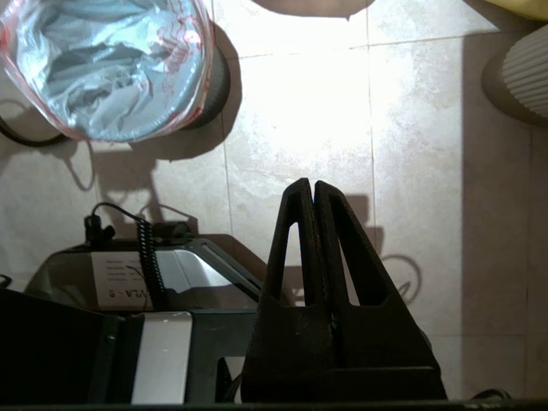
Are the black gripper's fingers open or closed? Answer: Closed, tips together
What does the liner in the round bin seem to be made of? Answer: It seems to be made of thin, see-through plastic.
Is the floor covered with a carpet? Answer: No, the floor is covered with pale tiles.
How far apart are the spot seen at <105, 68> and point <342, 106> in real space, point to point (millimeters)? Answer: 432 mm.
